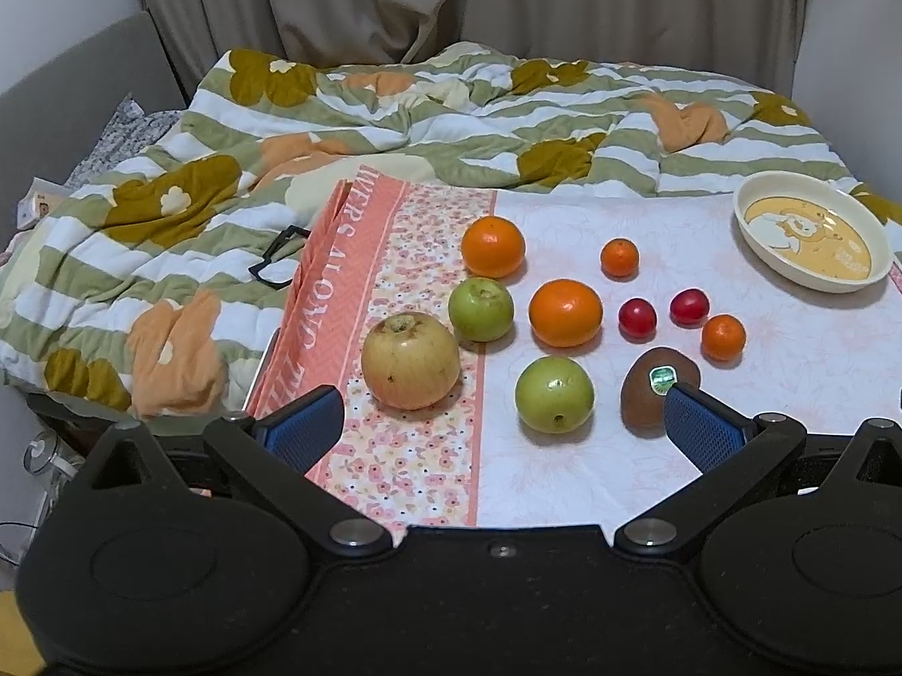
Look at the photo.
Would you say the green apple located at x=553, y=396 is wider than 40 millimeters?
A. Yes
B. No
A. Yes
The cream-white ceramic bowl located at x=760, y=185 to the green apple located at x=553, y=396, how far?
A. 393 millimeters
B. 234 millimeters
A. 393 millimeters
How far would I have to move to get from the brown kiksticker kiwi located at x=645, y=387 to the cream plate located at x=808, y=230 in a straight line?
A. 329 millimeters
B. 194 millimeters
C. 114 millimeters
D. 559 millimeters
A. 329 millimeters
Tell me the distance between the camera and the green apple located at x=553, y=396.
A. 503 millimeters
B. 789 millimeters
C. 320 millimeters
C. 320 millimeters
